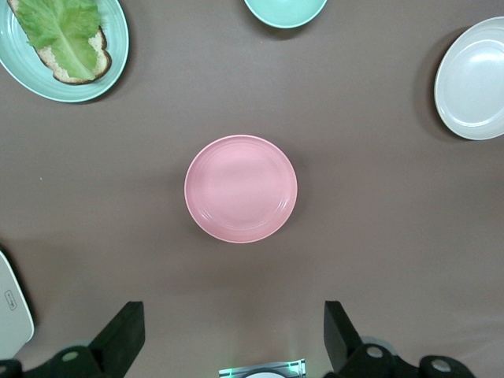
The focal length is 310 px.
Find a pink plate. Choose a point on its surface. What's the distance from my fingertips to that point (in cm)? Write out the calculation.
Where the fingertips would meet: pixel (235, 307), depth ≈ 16.4 cm
Pink plate: pixel (242, 189), depth ≈ 55.8 cm
Ahead = object depth - fingertip depth = 55.8 - 16.4 = 39.4 cm
Right of the fingertips ≈ -1.2 cm
Down from the fingertips ≈ -6.8 cm
Total distance = √(ahead² + right² + down²) = √(39.4² + (-1.2)² + (-6.8)²) = 40.0 cm
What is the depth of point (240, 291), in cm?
61.9
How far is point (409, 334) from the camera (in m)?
0.681
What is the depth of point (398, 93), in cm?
52.9
